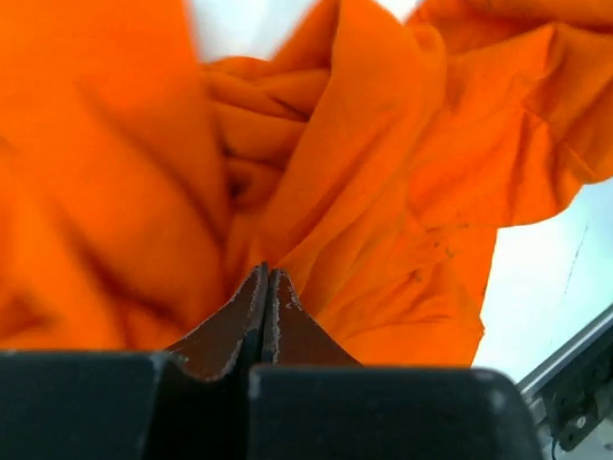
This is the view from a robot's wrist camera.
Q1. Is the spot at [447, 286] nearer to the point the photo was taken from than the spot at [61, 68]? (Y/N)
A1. N.

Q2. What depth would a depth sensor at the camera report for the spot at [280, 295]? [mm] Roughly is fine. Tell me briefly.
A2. Close to 115 mm.

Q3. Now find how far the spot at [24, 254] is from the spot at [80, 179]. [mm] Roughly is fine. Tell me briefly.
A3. About 35 mm apart.

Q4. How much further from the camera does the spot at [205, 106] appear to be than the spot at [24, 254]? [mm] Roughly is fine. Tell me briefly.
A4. by 27 mm

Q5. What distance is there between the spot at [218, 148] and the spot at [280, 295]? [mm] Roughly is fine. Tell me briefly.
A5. About 105 mm, straight-line.

